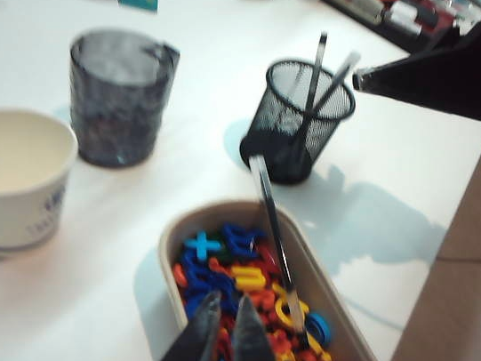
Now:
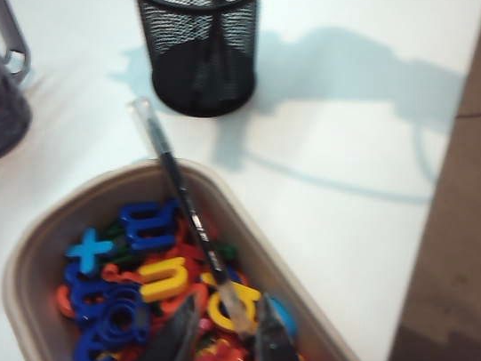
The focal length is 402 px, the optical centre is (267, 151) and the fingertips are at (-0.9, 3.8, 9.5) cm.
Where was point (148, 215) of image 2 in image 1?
[240, 234]
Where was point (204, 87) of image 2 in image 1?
[280, 162]
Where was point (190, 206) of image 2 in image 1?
[279, 235]
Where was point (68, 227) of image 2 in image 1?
[191, 226]
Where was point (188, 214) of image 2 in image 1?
[277, 241]
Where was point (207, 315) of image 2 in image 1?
[274, 310]
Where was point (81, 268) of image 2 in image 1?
[197, 255]
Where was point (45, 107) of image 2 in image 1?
[164, 143]
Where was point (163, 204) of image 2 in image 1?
[248, 230]
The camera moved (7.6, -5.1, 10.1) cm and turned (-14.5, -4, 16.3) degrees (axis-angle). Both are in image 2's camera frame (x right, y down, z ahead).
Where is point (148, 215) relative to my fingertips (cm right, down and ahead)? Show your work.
In image 1: (240, 234)
Lens distortion: small
Corrected for the turn = (240, 234) rotated by (14.5, 4, -16.3) degrees = (278, 133)
Shift in x = 278 − 148 = 130 px
Pixels from centre = 278 − 267 = 11 px
Depth = (focal length × move right − pixels from centre × move ahead) / shift = (402 × 7.6 − 11 × 10.1) / 130 = (3055.2 − 111.1) / 130 = 2944.1 / 130 = 22.6 cm
Right of the camera = (x − centre x) × depth / focal length = (148 − 267) × 22.6 / 402 = -6.7 cm
Down from the camera = (y − centre y) × depth / focal length = (215 − 151) × 22.6 / 402 = 3.6 cm
Offset = (right, down, depth) − fingertips = (-6.7, 3.6, 22.6) − (-0.9, 3.8, 9.5) = (-5.8, -0.2, 13.1) cm
Between the fingers? no
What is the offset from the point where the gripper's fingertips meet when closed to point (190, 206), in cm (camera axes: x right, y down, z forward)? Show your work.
In image 1: (279, 235)
Lens distortion: small
Corrected for the turn = (279, 235) rotated by (14.5, 4, -16.3) degrees = (315, 123)
Shift in x = 315 − 190 = 125 px
Pixels from centre = 315 − 267 = 48 px
Depth = (focal length × move right − pixels from centre × move ahead) / shift = (402 × 7.6 − 48 × 10.1) / 125 = (3055.2 − 484.8) / 125 = 2570.4 / 125 = 20.6 cm
Right of the camera = (x − centre x) × depth / focal length = (190 − 267) × 20.6 / 402 = -3.9 cm
Down from the camera = (y − centre y) × depth / focal length = (206 − 151) × 20.6 / 402 = 2.8 cm
Offset = (right, down, depth) − fingertips = (-3.9, 2.8, 20.6) − (-0.9, 3.8, 9.5) = (-3.0, -1.0, 11.1) cm
Between the fingers? no
